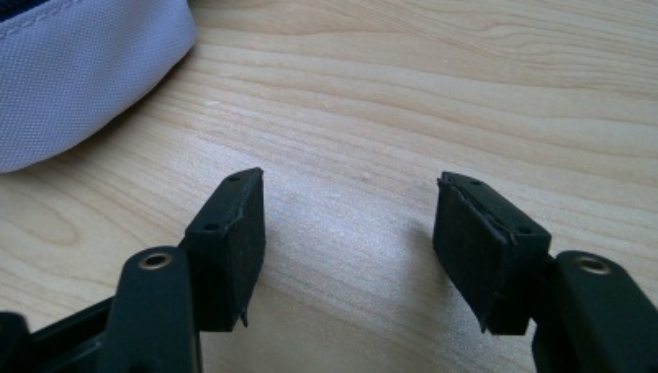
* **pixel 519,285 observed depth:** 6.8 centimetres
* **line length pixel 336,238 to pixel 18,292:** 9.0 centimetres
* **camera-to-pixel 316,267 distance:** 10.3 centimetres
